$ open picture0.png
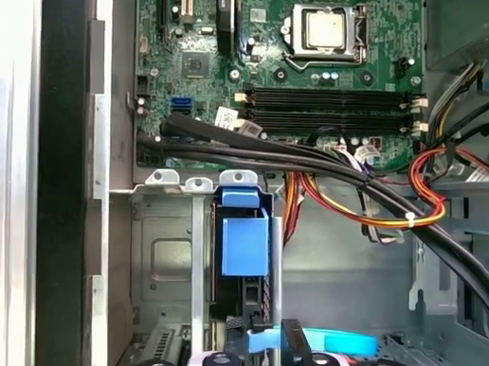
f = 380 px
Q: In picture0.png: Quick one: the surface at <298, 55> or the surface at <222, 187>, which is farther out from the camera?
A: That's the surface at <298, 55>.
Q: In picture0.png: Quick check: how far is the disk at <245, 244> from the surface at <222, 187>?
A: Just about 1.1 in.
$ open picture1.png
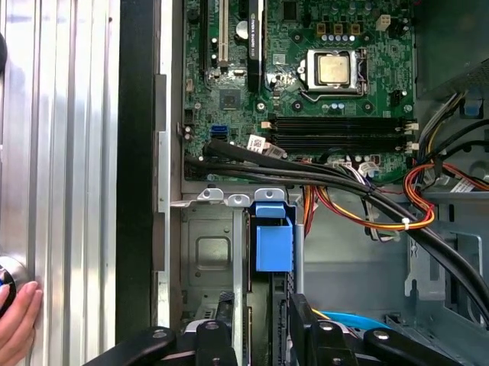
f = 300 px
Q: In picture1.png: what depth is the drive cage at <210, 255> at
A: The camera is 12.9 in from the drive cage at <210, 255>.
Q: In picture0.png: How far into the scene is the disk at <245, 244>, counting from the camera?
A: Its depth is about 6.7 in.
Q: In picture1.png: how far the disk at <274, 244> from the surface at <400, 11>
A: Close to 12.3 in.
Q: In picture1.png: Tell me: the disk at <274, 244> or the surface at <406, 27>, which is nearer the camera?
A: The nearer one is the disk at <274, 244>.
